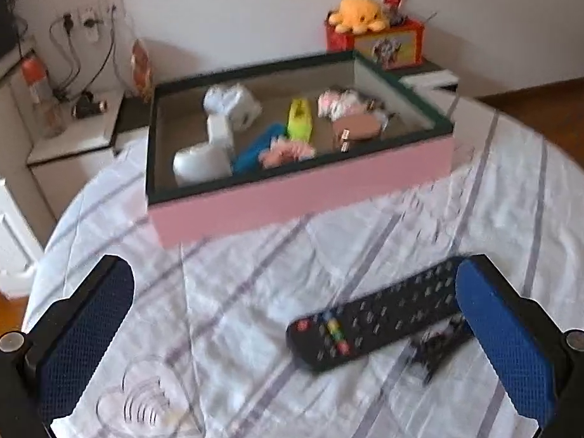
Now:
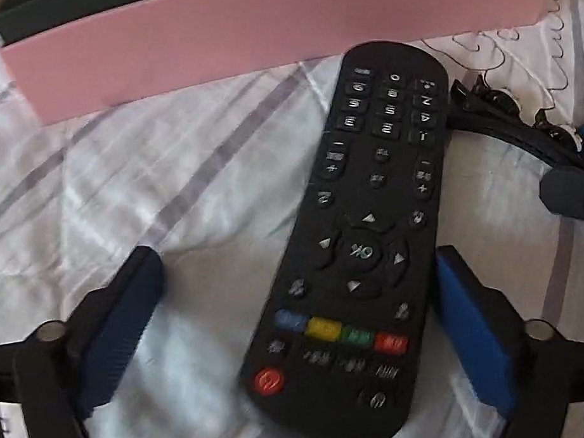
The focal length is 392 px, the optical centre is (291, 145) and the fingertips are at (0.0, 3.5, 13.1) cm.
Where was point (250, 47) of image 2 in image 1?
[276, 210]
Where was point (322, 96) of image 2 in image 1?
[313, 237]
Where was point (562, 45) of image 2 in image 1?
[463, 186]
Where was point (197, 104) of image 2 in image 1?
[250, 241]
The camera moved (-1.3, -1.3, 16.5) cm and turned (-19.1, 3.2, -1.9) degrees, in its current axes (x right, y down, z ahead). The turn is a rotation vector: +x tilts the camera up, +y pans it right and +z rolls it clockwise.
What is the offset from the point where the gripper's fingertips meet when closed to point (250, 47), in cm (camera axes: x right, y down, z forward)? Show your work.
Match in image 1: (276, 210)
Lens distortion: too large to triangulate
Depth: about 15.9 cm
Right of the camera = (x - centre x) * depth / focal length = (250 - 291) * 15.9 / 392 = -1.7 cm
Down from the camera = (y - centre y) * depth / focal length = (47 - 145) * 15.9 / 392 = -4.0 cm
From the fingertips = (right, down, depth) - fingertips = (-1.7, -4.0, 15.9) - (0.0, 3.5, 13.1) = (-1.7, -7.5, 2.8) cm
Between the fingers? no
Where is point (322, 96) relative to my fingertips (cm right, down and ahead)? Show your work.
Match in image 1: (313, 237)
Lens distortion: too large to triangulate
Depth: about 15.8 cm
Right of the camera = (x - centre x) * depth / focal length = (322 - 291) * 15.8 / 392 = 1.2 cm
Down from the camera = (y - centre y) * depth / focal length = (96 - 145) * 15.8 / 392 = -2.0 cm
From the fingertips = (right, down, depth) - fingertips = (1.2, -2.0, 15.8) - (0.0, 3.5, 13.1) = (1.2, -5.5, 2.7) cm
Between the fingers? no
